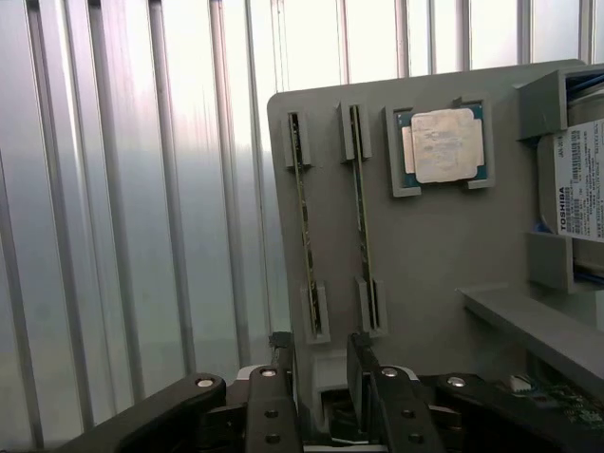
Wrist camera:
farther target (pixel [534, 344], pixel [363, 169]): pixel [363, 169]
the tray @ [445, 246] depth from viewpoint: 24.7 centimeters
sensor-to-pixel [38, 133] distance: 25.3 centimeters
